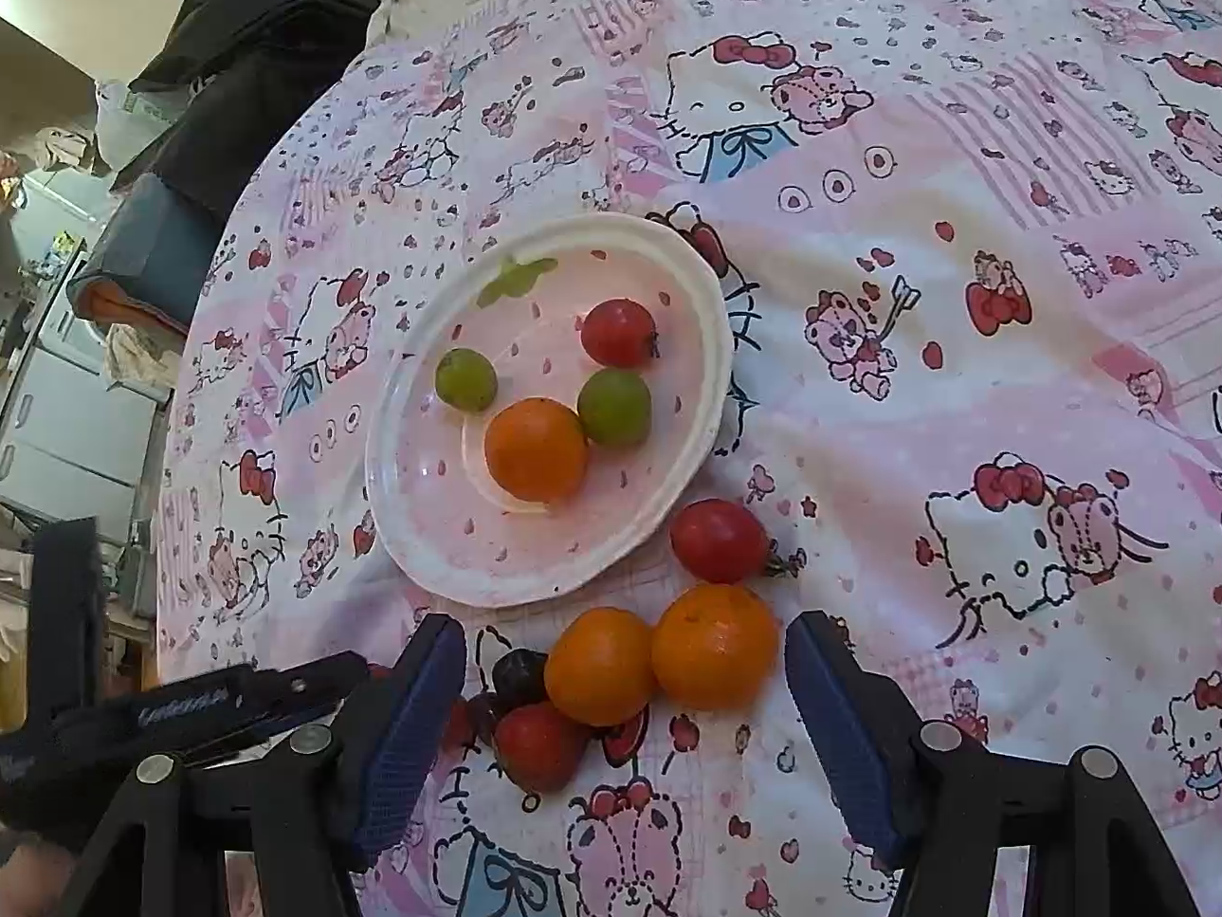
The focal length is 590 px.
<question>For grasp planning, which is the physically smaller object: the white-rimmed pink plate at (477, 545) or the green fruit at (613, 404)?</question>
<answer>The green fruit.</answer>
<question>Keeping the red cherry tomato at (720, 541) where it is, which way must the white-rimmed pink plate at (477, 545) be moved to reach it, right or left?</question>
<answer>Right.</answer>
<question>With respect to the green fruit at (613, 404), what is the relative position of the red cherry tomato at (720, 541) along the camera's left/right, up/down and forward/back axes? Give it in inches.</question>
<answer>Right by 1.4 inches, then down by 2.0 inches, then back by 1.7 inches.</answer>
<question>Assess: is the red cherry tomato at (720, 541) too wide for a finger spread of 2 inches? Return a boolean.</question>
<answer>False</answer>
